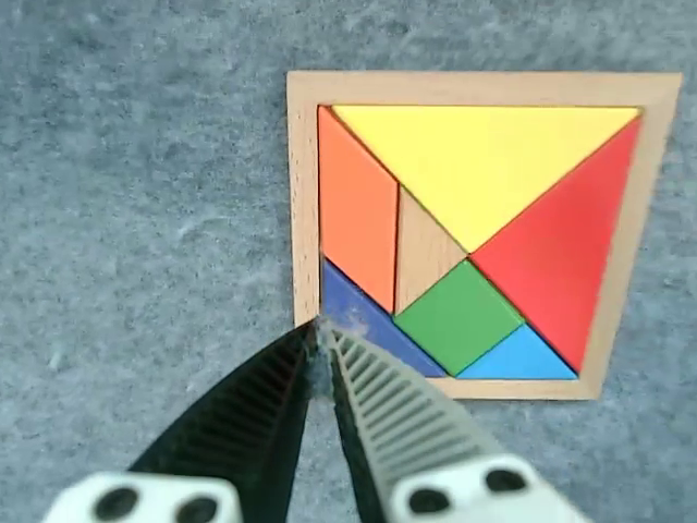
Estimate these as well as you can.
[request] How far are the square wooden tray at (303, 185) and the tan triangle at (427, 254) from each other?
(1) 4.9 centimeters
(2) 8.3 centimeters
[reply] 1
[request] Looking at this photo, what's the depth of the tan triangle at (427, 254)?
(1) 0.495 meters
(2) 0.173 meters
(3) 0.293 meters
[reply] 2
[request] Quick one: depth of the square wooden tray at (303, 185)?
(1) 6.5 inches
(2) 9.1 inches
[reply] 1
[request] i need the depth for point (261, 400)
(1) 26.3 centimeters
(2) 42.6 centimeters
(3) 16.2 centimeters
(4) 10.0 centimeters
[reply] 4
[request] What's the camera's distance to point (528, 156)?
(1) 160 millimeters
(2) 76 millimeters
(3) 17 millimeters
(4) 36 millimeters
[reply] 1
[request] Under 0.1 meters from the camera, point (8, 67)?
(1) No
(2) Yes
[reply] 1
